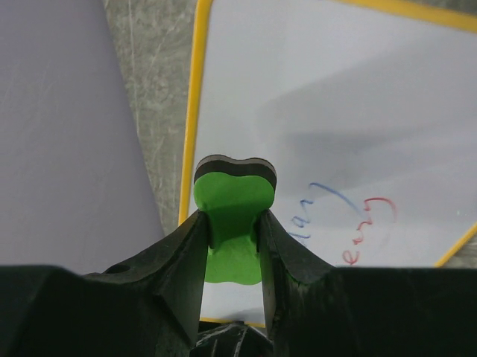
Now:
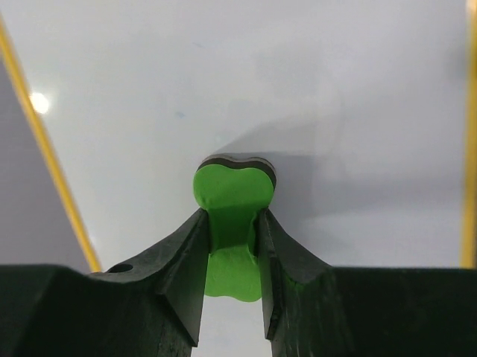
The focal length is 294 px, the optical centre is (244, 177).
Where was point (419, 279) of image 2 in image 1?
on the gripper
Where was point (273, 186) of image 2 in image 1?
moved
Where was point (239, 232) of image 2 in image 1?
moved
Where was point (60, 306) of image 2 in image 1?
on the gripper
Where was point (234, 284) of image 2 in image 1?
moved
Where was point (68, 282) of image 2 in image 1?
on the gripper
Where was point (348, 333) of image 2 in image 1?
on the gripper
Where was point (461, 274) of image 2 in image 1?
on the gripper
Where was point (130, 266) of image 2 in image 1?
on the gripper
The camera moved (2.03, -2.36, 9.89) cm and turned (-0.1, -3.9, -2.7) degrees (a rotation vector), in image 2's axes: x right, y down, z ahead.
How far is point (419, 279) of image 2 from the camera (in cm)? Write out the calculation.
Match in image 1: it moves with the camera, so can't triangulate
Estimated depth: about 3.3 cm
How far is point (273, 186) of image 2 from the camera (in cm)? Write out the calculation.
Match in image 1: it moved, so can't triangulate
Estimated depth: about 13.5 cm
